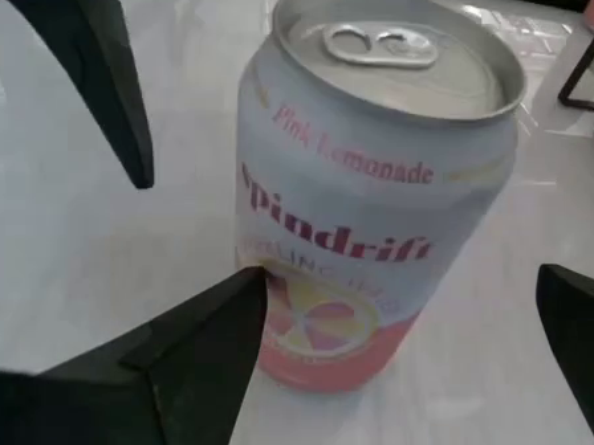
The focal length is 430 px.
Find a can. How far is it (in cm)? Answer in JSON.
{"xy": [381, 92], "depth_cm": 7.8}
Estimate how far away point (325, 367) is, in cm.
13.6
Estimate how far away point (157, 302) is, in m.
0.167
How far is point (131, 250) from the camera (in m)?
0.179
